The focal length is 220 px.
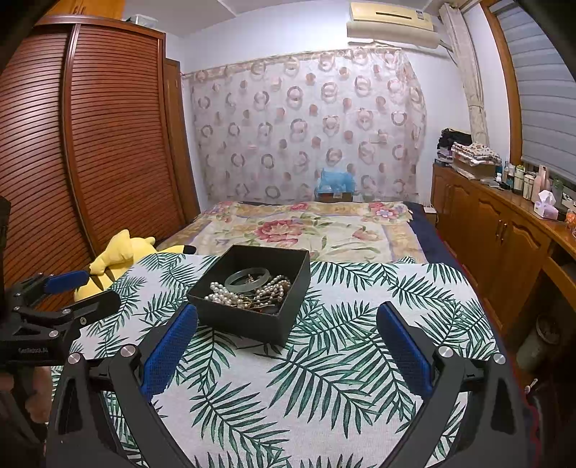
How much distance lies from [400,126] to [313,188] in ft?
3.461

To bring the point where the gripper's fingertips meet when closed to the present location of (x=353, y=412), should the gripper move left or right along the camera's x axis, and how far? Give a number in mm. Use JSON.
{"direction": "right", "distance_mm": 62}

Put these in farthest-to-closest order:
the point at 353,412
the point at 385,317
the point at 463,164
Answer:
the point at 463,164, the point at 353,412, the point at 385,317

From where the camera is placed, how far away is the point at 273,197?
7.319 feet

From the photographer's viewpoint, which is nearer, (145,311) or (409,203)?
(145,311)

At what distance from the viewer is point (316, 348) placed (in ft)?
0.770

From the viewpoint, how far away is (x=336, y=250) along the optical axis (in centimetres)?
96.0

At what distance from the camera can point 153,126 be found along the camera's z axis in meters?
1.018

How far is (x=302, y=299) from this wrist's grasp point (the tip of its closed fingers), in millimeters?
177

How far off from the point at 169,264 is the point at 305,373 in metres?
0.367

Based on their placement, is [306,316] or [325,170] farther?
[325,170]

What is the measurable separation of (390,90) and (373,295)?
204.7 centimetres

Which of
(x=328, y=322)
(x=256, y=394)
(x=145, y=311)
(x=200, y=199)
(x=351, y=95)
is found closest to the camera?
(x=256, y=394)

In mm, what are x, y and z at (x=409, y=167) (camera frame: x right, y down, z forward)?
(1146, -708, 1774)

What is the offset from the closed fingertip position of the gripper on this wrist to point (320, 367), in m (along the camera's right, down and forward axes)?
(0.035, 0.098, 0.084)

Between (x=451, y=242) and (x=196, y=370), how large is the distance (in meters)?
1.926

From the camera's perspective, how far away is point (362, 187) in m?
1.996

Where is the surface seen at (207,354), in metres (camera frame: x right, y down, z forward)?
(-0.098, 0.138, 0.237)

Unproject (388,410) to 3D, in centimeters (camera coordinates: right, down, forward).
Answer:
(9.8, 16.2, 15.1)

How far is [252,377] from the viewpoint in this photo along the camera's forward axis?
0.209 m

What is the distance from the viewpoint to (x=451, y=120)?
56.44 inches

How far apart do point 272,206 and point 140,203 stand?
872 millimetres

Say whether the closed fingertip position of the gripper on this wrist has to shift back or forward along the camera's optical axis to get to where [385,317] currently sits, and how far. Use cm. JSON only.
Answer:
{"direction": "back", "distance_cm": 2.9}

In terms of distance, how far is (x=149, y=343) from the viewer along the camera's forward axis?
0.071 metres

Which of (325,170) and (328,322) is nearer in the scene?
(328,322)

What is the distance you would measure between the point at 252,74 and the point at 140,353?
2.326 metres

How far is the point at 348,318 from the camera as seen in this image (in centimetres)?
26.8
